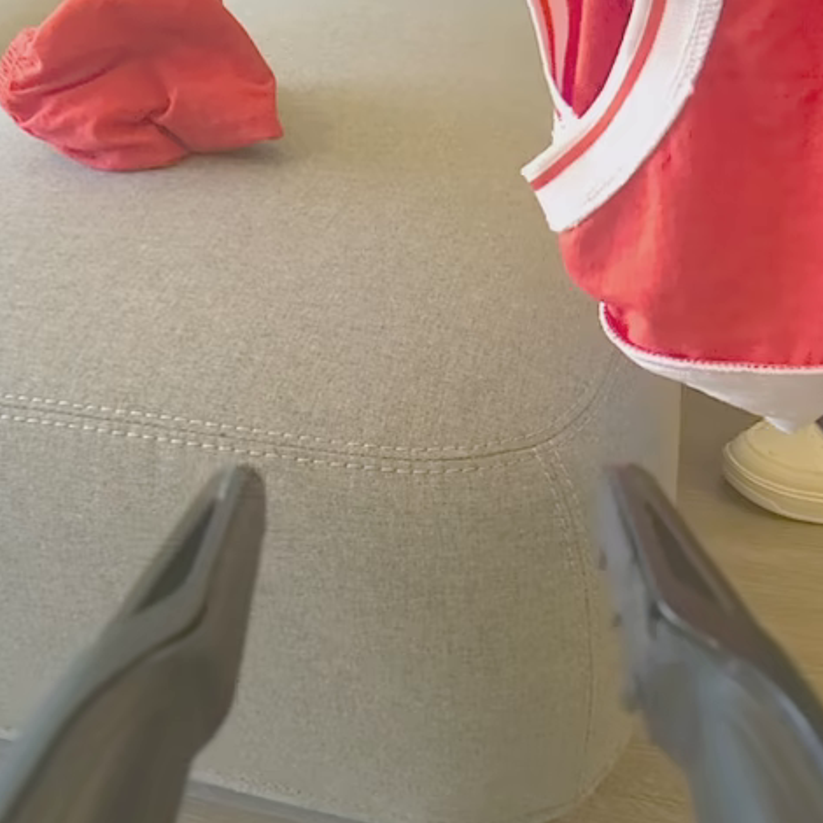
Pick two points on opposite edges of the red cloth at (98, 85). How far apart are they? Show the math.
Physical span ~ 13.3 cm
Edge pixels: (21, 127), (231, 14)
Span in the image = sqrt((231 - 21)**2 + (127 - 14)**2) = 238 px
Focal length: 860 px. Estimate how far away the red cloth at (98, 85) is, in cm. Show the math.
Depth = focal length * physical span / span in the image = 860 * 13.3 / 238 = 48.1 cm
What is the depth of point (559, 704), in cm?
39.0
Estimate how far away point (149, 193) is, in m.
0.459
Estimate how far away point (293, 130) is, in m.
0.527
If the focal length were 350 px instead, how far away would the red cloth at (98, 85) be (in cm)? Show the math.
Depth = focal length * physical span / span in the image = 350 * 13.3 / 238 = 19.6 cm
